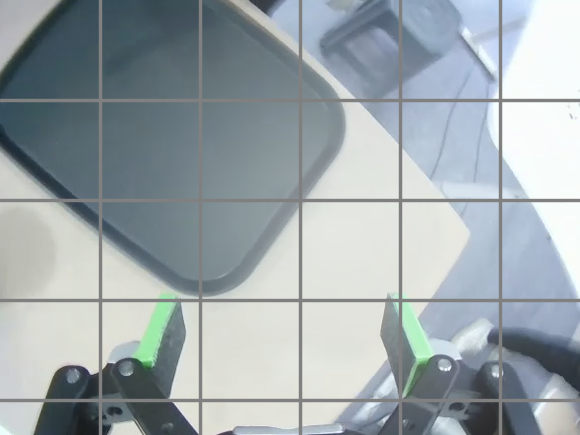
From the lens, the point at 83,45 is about 29.6 cm away.
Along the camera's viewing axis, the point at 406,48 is 99.4 cm out.
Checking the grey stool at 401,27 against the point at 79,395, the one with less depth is the point at 79,395.
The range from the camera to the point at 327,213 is 39.3 cm.
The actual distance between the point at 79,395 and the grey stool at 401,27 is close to 111.7 cm.
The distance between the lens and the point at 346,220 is 40.0 cm.
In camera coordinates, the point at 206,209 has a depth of 35.1 cm.
